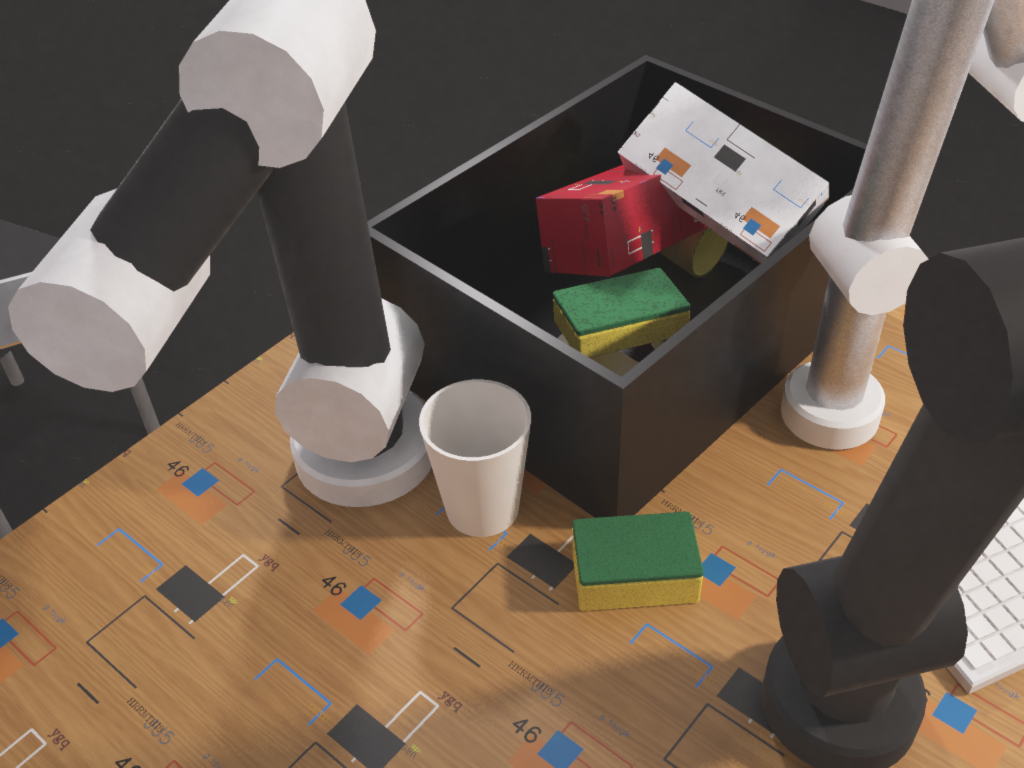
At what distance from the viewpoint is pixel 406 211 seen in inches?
39.40

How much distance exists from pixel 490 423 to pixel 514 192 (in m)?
0.28

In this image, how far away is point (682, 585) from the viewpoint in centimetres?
87.0

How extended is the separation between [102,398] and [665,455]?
177.8 centimetres

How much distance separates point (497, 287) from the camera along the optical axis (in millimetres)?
1163

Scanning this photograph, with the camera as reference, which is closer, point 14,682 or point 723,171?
point 14,682

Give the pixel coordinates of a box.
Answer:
(609, 223)

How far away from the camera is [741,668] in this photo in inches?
33.33

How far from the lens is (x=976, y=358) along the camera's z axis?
0.47 m

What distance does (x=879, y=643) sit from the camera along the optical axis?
697 mm

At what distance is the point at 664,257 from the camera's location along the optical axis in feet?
3.94

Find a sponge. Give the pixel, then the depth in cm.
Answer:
[620, 312], 92.8 cm

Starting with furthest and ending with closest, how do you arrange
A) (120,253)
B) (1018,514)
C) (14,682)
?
(1018,514), (14,682), (120,253)

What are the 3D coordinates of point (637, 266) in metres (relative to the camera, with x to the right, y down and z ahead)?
(0.133, -0.125, 1.190)

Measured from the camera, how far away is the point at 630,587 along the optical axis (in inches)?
34.15

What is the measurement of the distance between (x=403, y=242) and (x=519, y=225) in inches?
6.47

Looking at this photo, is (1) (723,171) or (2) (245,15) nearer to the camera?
(2) (245,15)

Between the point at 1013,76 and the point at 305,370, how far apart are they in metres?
0.58

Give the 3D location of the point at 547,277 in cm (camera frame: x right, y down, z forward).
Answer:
(3.7, -11.2, 118.2)
